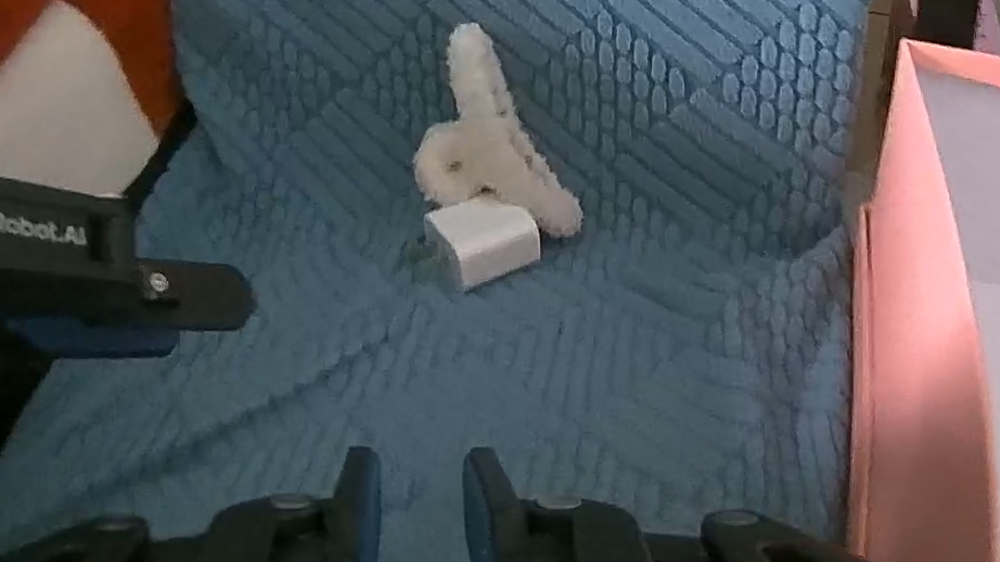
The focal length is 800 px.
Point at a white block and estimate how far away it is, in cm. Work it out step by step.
Position in the image: (483, 238)
Edge pixels: (441, 254), (532, 217)
Apparent size = √((532 − 441)² + (254 − 217)²) = 98 px
Physical size ≈ 4.7 cm
Depth = focal length × physical size / apparent size = 800 × 4.7 / 98 = 38.4 cm
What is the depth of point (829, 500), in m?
0.254
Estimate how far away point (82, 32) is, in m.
0.377
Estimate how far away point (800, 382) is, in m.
0.300
